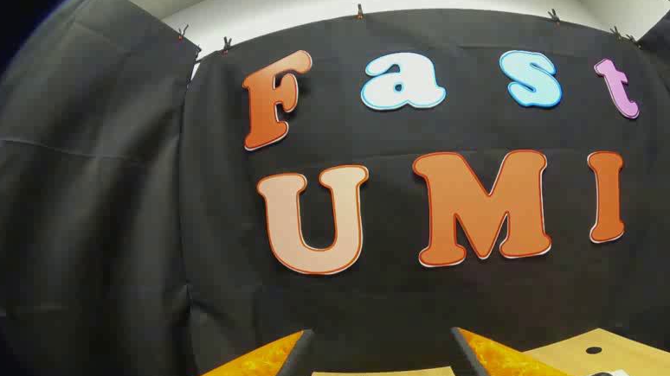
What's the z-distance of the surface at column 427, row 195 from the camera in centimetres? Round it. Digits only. 71
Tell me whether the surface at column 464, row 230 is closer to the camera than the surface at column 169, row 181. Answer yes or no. yes
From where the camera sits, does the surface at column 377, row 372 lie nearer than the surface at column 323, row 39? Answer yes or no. yes
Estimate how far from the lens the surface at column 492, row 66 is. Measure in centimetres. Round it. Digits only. 75
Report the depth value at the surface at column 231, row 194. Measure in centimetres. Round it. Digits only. 84
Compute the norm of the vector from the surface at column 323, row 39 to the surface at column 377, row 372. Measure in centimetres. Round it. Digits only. 134
